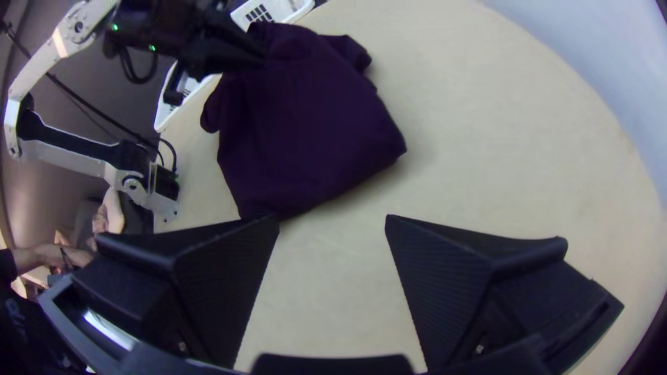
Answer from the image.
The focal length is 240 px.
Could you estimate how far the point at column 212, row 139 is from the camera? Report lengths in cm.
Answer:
39.1 centimeters.
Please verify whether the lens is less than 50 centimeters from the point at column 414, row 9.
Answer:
Yes
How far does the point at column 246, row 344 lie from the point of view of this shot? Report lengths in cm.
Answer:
Roughly 20.8 centimeters.
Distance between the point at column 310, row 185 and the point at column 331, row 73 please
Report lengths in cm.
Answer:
It's about 12.2 centimeters.
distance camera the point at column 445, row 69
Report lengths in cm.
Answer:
Looks like 26.7 centimeters.
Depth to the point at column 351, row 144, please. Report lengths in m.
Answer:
0.215 meters.
